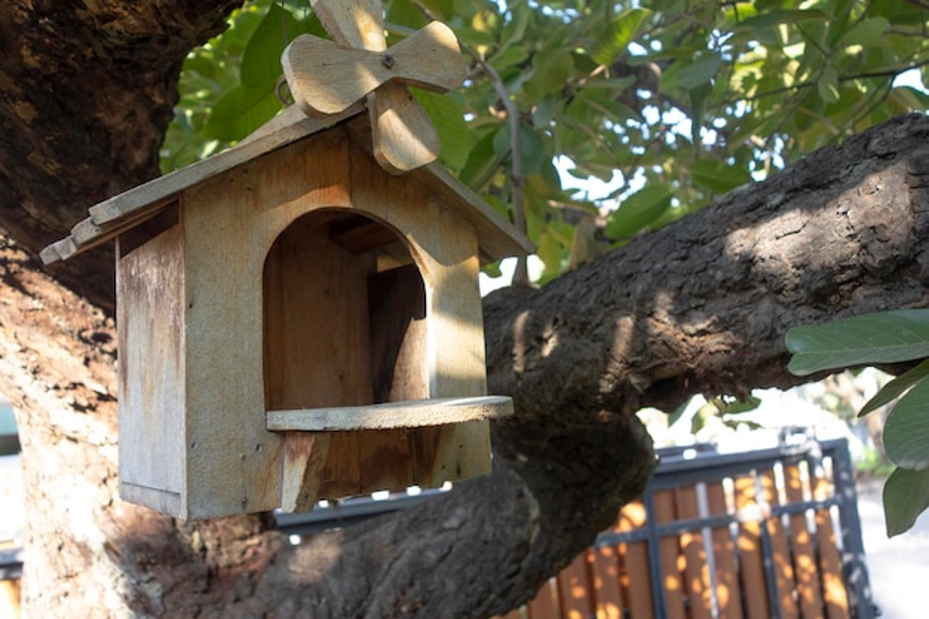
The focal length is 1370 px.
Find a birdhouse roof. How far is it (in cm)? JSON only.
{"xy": [251, 150], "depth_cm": 75.6}
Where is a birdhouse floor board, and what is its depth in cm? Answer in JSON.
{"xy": [392, 413], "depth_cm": 72.1}
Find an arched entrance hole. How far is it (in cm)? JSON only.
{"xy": [342, 315], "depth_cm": 94.9}
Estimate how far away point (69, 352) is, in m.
1.011
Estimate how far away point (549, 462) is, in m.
1.078
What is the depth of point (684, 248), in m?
0.870
